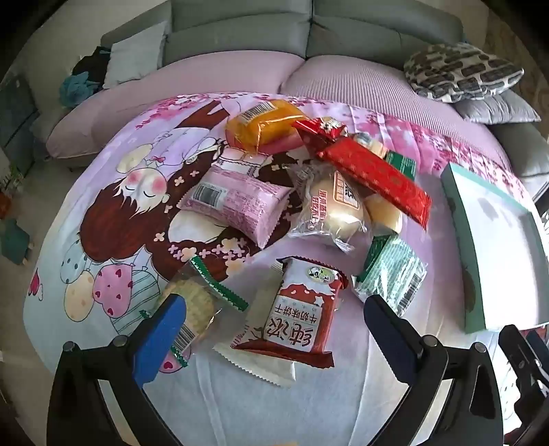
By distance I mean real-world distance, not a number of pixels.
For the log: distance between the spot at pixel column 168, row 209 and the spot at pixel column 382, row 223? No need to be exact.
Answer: roughly 9 inches
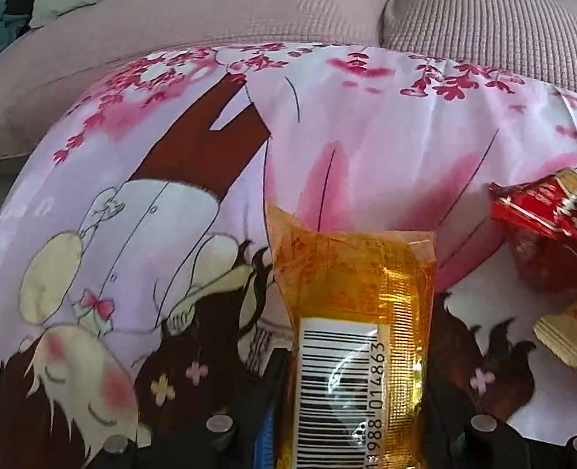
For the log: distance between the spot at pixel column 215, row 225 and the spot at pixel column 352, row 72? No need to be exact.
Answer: roughly 6 inches
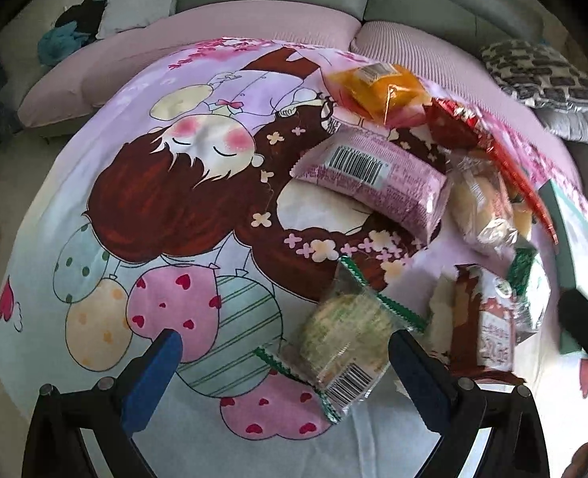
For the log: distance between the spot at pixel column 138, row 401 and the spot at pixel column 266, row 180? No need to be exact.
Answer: roughly 6 inches
